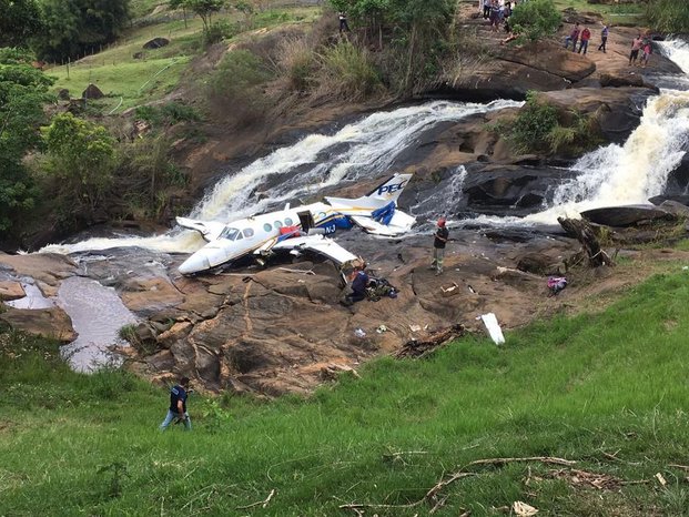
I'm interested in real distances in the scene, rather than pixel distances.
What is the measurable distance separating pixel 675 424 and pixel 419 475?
2964 millimetres

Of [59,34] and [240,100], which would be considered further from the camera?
[59,34]

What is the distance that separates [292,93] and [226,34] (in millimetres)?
14807

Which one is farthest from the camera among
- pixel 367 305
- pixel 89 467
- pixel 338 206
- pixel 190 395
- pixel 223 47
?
pixel 223 47

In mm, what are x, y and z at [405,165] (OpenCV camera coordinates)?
(2681, -4074, 28537)

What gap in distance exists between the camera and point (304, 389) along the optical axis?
14.4m

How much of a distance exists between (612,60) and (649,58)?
1.75 meters

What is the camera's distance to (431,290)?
1870 cm

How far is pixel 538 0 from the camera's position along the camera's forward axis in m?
34.7

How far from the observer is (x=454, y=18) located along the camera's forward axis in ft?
116

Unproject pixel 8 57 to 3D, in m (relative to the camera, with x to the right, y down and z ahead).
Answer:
(-17.73, -10.62, 33.84)

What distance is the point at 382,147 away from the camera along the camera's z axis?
30.6 meters

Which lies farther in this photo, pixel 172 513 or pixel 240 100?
pixel 240 100

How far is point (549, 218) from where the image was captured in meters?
23.4

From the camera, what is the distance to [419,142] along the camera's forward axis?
29.3m

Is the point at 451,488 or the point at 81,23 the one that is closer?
the point at 451,488

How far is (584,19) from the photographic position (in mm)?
39330

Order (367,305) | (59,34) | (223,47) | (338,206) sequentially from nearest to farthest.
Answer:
1. (367,305)
2. (338,206)
3. (223,47)
4. (59,34)

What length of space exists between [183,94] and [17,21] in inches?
932

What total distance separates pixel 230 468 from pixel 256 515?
4.90ft

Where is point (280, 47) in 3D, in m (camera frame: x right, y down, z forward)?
(-4.09, -13.43, 41.09)

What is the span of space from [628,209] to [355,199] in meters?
10.1

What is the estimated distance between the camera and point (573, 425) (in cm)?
801
